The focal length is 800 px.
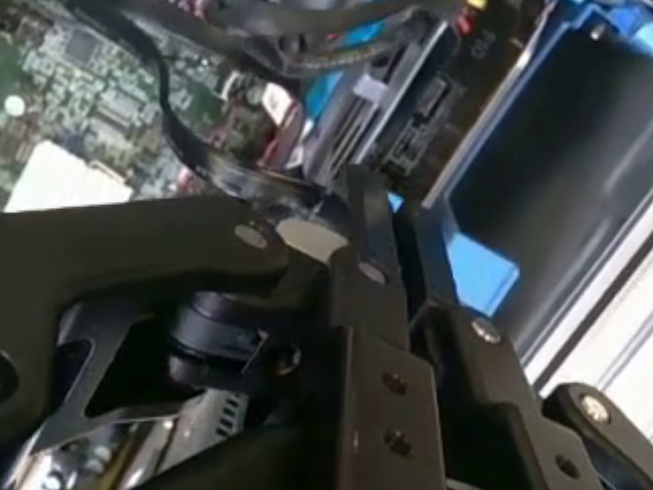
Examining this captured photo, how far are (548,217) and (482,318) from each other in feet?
0.451

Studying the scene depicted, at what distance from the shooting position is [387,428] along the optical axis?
0.288 feet

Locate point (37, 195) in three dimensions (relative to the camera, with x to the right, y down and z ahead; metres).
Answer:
(-0.127, -0.022, 0.357)

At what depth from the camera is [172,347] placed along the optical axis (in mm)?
110

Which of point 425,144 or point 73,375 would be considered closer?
point 73,375

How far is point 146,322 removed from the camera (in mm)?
108

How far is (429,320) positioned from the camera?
13.3 centimetres

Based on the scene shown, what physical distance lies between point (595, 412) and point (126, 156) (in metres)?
0.277

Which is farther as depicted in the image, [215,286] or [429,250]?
[429,250]

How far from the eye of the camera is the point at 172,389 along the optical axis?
10.9 centimetres

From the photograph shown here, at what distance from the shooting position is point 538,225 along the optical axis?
0.263 meters

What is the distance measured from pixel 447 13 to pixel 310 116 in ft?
0.284

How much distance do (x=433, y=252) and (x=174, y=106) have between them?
222 millimetres

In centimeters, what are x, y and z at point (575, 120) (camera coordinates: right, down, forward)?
(8.9, -4.4, 28.4)

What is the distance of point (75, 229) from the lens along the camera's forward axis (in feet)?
0.322

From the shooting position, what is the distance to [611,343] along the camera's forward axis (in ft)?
1.287

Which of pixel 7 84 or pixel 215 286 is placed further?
pixel 7 84
